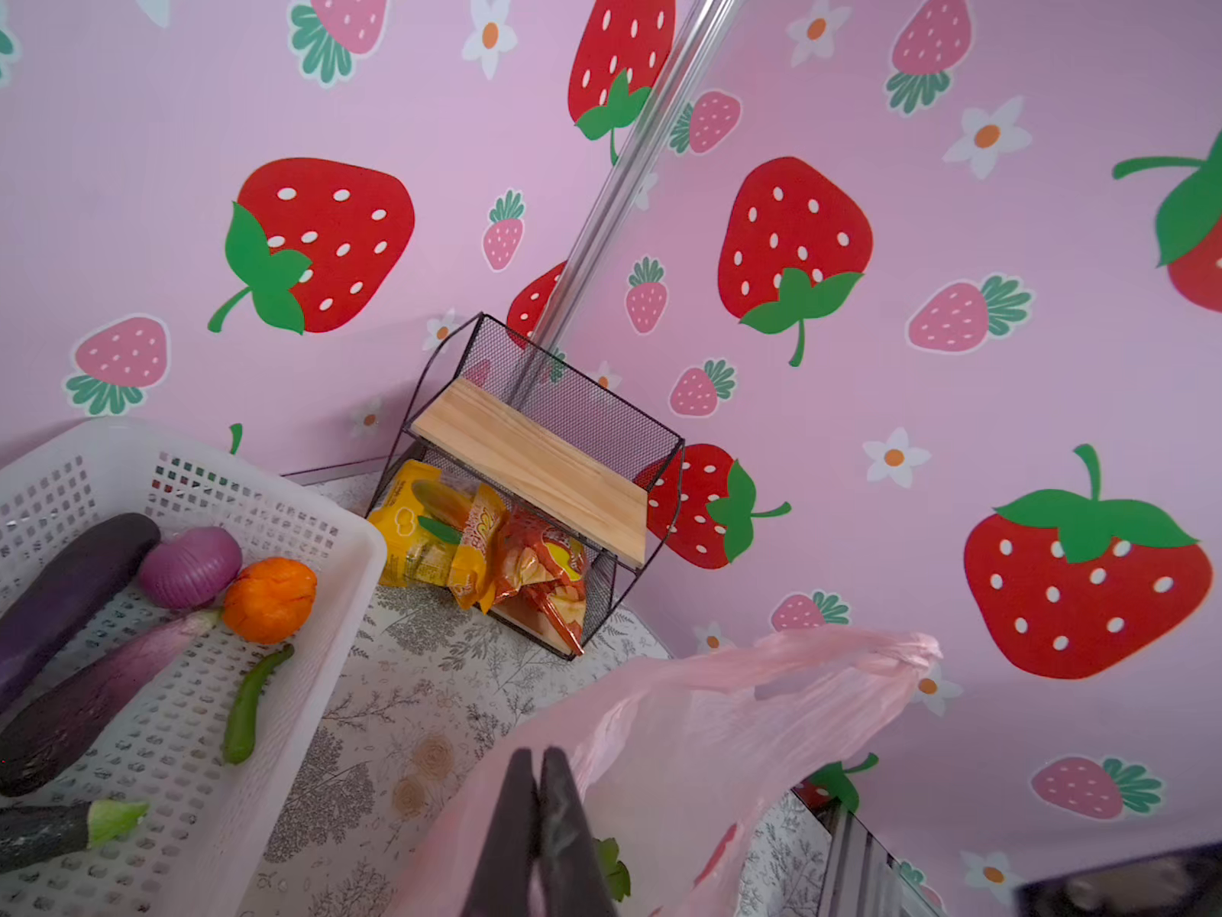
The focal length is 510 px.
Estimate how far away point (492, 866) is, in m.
0.066
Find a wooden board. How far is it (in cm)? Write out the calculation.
Position in the image: (472, 425)
Opposite edges: (433, 402), (644, 531)
Apparent span = sqrt((644 - 433)**2 + (531 - 402)**2) = 247 px
True span ~ 28.1 cm
Distance from the camera = focal length * true span / apparent span = 510 * 28.1 / 247 = 58.0 cm
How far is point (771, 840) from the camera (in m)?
0.591
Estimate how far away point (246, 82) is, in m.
0.378
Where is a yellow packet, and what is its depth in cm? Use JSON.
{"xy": [472, 571], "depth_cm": 53.8}
